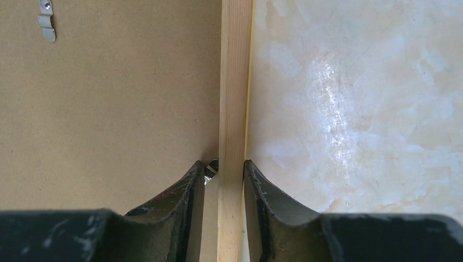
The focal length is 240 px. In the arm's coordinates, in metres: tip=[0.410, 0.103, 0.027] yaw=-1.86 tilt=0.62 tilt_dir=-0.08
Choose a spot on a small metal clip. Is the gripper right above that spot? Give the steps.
Small metal clip: pixel (52, 35)
Going straight down, the gripper lands at: (225, 164)
Error right in the image ~ -0.109 m
Error up in the image ~ 0.077 m
Image right, in the arm's axes = (cos(yaw), sin(yaw)) = (cos(-1.86), sin(-1.86)) = (-0.285, -0.958)
Image up, in the arm's axes = (-sin(yaw), cos(yaw)) = (0.958, -0.285)
Move = error right * image right + error up * image up = -0.109 * (-0.285, -0.958) + 0.077 * (0.958, -0.285) = (0.105, 0.082) m
Goal = tip + move = (0.410, 0.103) + (0.105, 0.082) = (0.515, 0.185) m
Distance to move = sqrt(0.105**2 + 0.082**2) = 0.133 m
Lined up (within 0.02 m)? 0.133 >= 0.02, so no
